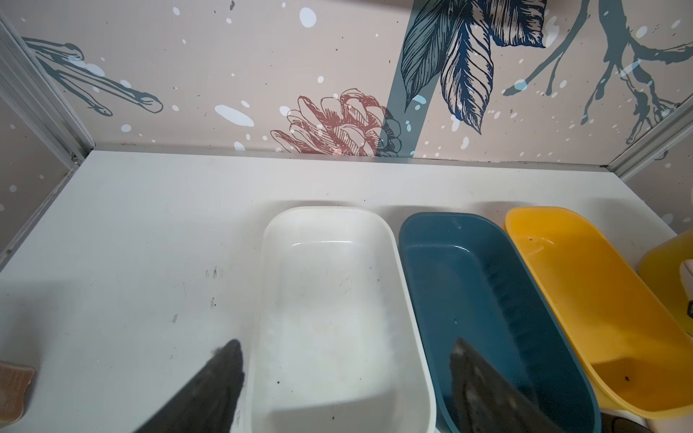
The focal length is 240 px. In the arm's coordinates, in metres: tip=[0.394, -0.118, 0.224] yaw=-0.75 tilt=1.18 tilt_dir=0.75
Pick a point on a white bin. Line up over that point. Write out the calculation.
White bin: pixel (338, 372)
Spot straight below the gripper: (313, 402)
Offset right in the image ≈ 0.025 m
Offset up in the image ≈ 0.026 m
Image right, in the arm's axes = (cos(yaw), sin(yaw)) = (cos(-0.75), sin(-0.75)) = (0.732, -0.682)
Image up, in the arm's axes = (-sin(yaw), cos(yaw)) = (0.682, 0.732)
Move = offset right × image right + offset up × image up = 0.025 × (0.732, -0.682) + 0.026 × (0.682, 0.732) = (0.036, 0.002) m
Target = tip + move = (0.394, -0.118) + (0.036, 0.002) = (0.430, -0.116) m
Length of the move = √(0.036² + 0.002²) = 0.036 m
Already lined up (within 0.02 m)? 0.036 ≥ 0.02, so no
